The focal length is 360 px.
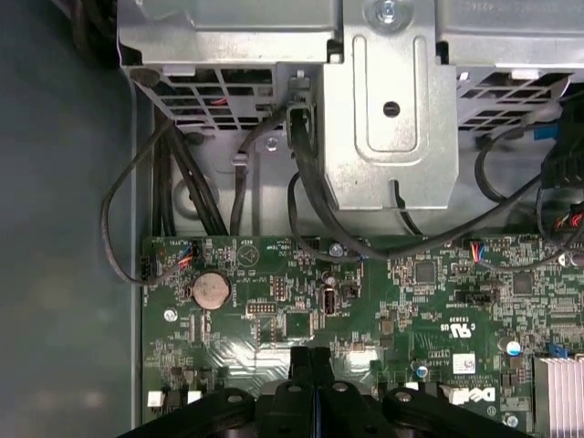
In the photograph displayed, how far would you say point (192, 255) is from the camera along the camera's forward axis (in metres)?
0.19

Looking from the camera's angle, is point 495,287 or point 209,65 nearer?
point 209,65

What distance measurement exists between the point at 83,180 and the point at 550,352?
261 millimetres

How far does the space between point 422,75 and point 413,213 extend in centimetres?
10.9

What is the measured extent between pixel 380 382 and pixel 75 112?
7.99 inches

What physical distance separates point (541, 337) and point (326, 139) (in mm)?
185

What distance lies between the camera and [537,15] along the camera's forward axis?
0.433ft

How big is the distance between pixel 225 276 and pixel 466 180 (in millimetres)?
159

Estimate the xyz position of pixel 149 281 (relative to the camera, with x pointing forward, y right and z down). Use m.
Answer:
(0.188, -0.073, 0.030)

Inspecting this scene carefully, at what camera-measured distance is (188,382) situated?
20.3 centimetres

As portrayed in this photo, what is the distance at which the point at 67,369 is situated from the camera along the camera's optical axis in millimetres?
136

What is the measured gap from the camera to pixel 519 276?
0.21 meters

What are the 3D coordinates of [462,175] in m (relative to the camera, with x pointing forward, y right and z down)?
(0.226, 0.108, -0.030)

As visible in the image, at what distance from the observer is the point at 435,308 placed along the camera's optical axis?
0.685ft

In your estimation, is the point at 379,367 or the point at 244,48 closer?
the point at 244,48

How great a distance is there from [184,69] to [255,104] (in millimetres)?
46

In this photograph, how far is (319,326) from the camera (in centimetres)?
20.7

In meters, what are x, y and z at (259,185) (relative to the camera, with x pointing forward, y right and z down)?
(0.223, -0.018, -0.023)

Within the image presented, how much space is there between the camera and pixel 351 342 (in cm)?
20.7

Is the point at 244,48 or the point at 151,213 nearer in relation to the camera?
the point at 244,48

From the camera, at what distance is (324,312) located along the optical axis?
20.7cm
